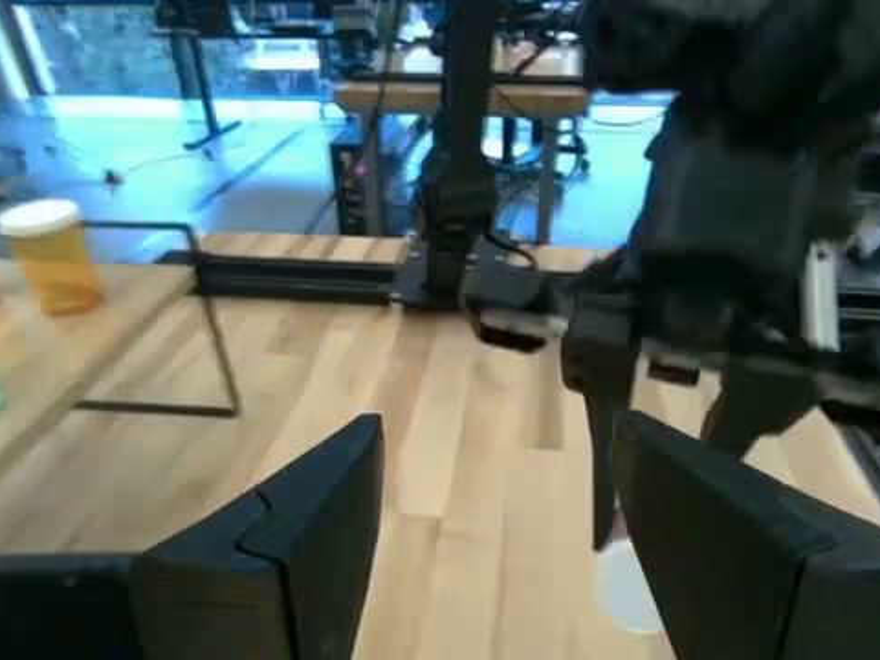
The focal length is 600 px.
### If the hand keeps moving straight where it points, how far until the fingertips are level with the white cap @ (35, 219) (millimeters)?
Still 274 mm.

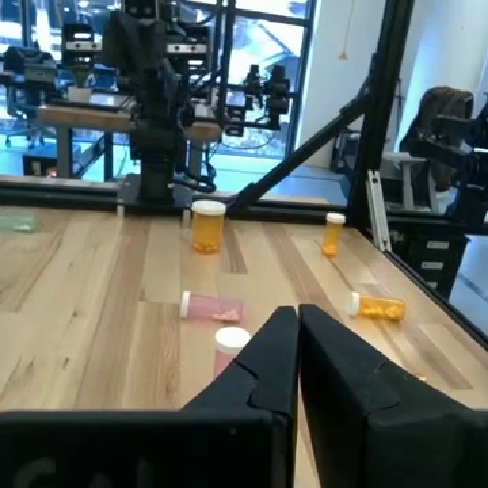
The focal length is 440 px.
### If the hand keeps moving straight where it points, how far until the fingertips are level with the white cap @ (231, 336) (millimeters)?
Still 184 mm.

